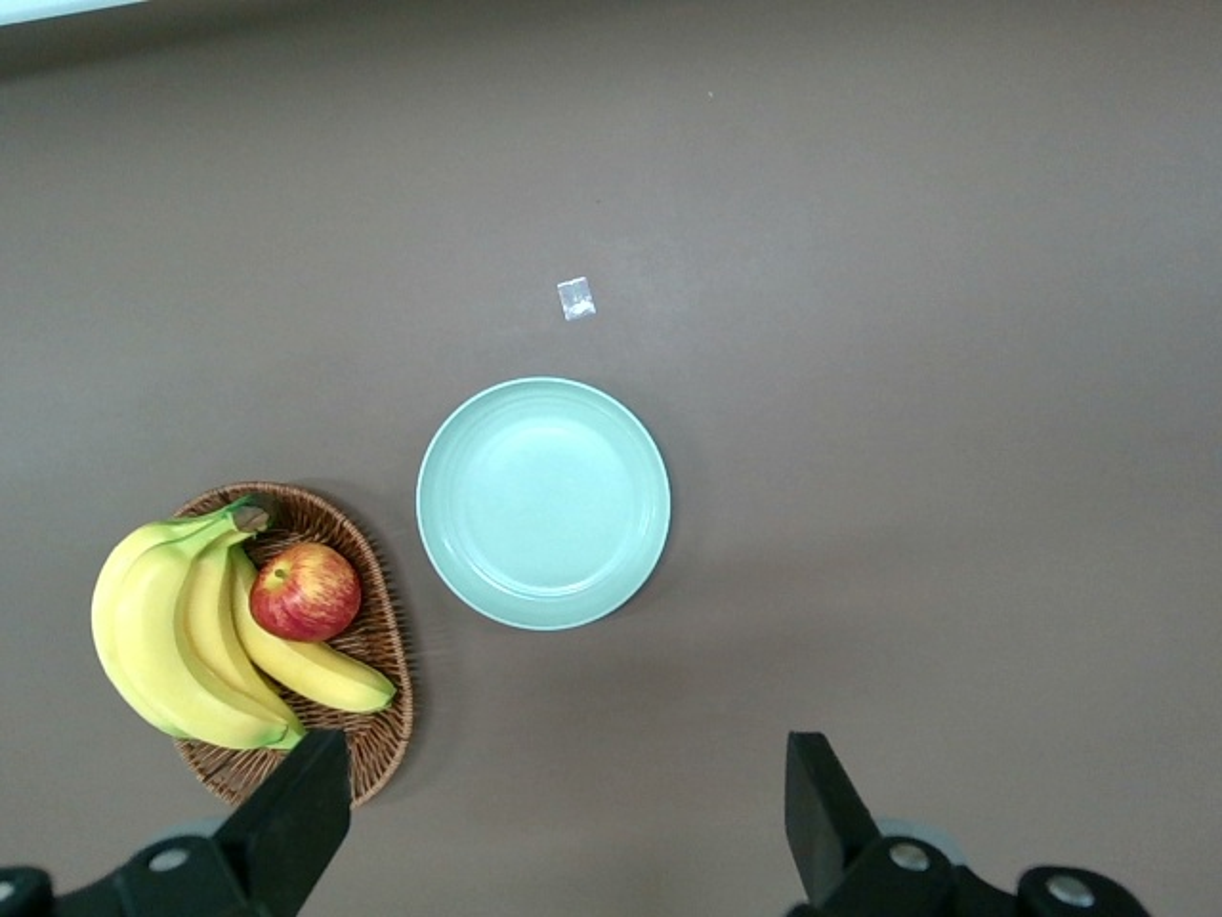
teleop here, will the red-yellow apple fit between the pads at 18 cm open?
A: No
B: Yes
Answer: B
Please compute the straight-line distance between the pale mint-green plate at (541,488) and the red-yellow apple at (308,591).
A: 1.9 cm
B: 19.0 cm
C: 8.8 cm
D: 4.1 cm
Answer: B
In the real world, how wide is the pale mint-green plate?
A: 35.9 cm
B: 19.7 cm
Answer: B
